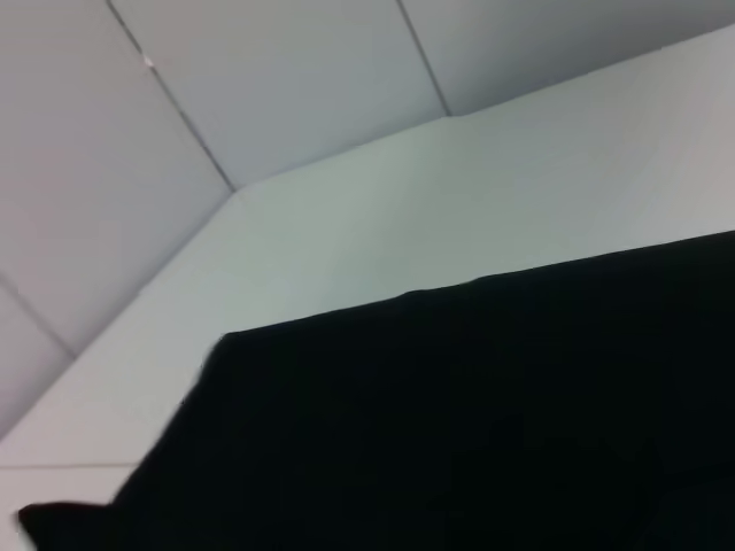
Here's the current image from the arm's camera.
What's the depth of the surface at (x=162, y=269) in this frame in cm?
102 cm
how much behind the surface at (x=530, y=179) is the surface at (x=196, y=82)
Answer in cm.
35 cm
At what distance from the camera does the surface at (x=327, y=180) appear in cm?
97 cm
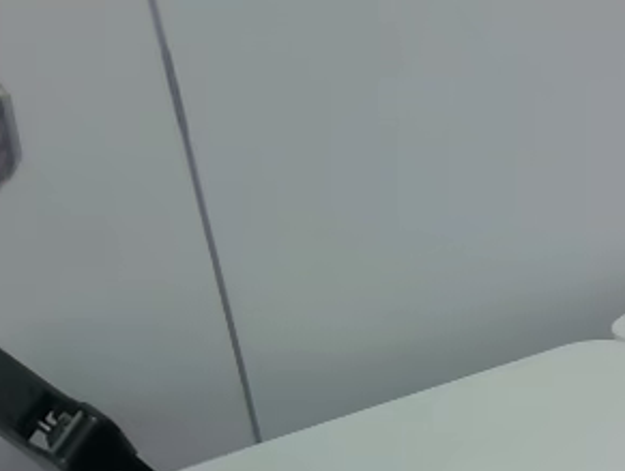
What's the depth of the surface at (x=598, y=67) in this frame in cm?
83 cm
At what distance from the camera does the surface at (x=546, y=293) appear in cm?
86 cm
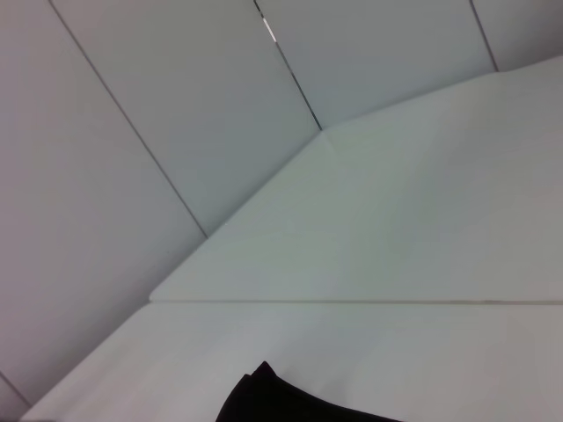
What's the depth of the surface at (x=75, y=380) in this frame in cm?
74 cm
At what distance from the camera does the surface at (x=239, y=380) appear in cm?
52 cm
